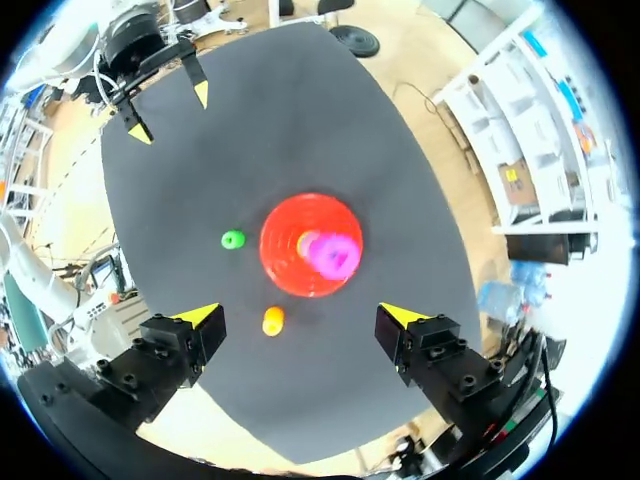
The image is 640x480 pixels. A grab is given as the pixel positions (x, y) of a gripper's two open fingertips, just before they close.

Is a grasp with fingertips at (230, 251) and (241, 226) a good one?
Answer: Yes

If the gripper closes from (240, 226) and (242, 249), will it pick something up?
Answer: Yes

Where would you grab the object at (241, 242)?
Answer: [[234, 224], [236, 253]]

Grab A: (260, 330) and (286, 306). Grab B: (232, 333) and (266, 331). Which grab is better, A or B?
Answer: A

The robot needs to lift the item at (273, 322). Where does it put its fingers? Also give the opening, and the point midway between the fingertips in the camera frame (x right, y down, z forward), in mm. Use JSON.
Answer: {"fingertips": [[259, 315], [289, 323]], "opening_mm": 51, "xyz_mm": [-55, 140, 324]}

